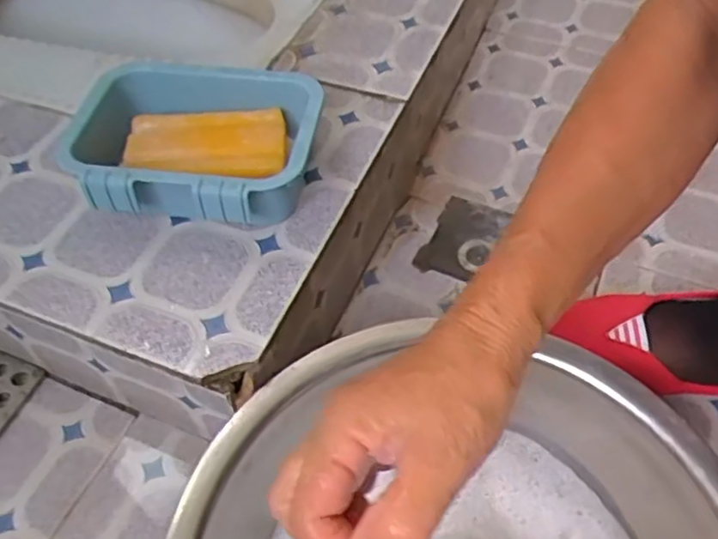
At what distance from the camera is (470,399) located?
0.259 m

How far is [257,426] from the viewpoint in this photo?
0.405 metres

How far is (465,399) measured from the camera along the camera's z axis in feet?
0.847

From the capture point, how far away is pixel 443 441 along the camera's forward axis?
9.86 inches

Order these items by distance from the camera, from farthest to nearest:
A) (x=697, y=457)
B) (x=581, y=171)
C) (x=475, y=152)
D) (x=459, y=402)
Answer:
(x=475, y=152) → (x=697, y=457) → (x=581, y=171) → (x=459, y=402)

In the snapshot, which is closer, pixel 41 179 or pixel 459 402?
pixel 459 402

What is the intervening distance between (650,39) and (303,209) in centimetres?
25.9

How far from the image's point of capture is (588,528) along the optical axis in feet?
1.417

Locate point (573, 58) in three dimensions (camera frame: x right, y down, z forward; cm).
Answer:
(25.4, -25.0, 77.0)

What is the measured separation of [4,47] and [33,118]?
12.4 cm

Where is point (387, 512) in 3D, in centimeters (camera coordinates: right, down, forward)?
(1.1, 9.1, 24.2)

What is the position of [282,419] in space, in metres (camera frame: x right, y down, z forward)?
(-0.049, 0.096, 0.417)

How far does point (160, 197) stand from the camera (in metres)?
0.450

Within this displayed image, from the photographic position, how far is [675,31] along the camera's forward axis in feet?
1.036

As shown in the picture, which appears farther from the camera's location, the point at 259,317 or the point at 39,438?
the point at 39,438

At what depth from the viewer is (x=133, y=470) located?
478 millimetres

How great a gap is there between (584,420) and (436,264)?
0.206 metres

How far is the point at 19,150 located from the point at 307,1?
0.322 m

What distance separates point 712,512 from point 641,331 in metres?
0.148

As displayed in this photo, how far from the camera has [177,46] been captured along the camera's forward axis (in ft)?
2.808

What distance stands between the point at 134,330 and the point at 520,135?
458mm

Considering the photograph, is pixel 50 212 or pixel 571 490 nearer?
pixel 571 490

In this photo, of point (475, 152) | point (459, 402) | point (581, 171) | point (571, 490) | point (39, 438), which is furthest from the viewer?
point (475, 152)
